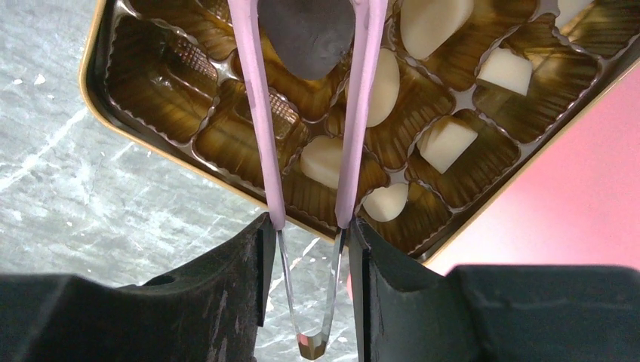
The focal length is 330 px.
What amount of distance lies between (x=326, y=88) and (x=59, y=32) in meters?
0.146

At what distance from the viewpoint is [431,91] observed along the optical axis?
0.148 metres

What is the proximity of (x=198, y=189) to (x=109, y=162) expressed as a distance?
0.190 feet

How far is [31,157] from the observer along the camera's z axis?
20.6cm

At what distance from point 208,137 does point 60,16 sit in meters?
0.106

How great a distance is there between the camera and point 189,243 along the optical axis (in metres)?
0.239

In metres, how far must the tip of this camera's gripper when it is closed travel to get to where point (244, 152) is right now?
0.051

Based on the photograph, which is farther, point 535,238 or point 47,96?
point 535,238

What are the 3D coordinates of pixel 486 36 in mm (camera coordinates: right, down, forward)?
(67, -60, 136)

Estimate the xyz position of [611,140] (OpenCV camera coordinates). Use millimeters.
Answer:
(176, -24, 199)

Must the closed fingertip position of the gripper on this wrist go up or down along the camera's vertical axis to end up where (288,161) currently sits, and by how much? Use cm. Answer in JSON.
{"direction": "up", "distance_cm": 2.8}

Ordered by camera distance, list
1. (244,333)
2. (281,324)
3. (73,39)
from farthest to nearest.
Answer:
(281,324), (73,39), (244,333)

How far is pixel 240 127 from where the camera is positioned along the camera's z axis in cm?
17.8

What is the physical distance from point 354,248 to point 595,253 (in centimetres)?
23.6

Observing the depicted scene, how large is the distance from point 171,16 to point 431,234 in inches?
6.29

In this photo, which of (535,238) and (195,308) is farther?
(535,238)

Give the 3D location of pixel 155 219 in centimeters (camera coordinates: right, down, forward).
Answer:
(-12.0, 2.8, 22.8)

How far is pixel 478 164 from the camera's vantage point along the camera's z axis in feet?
0.542

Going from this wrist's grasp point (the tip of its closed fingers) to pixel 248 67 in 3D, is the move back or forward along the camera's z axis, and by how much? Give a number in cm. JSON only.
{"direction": "back", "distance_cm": 5.0}

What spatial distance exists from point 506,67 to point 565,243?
16.0 centimetres

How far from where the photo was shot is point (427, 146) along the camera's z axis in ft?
0.562

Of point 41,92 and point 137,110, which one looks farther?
point 41,92

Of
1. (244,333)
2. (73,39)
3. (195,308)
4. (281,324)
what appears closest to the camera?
(195,308)

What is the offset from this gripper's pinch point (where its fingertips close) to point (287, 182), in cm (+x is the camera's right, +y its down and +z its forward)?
(-1.3, -1.7, 1.6)

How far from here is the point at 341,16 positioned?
0.121m

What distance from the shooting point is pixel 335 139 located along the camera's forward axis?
0.568ft

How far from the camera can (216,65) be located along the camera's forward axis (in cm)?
12.5
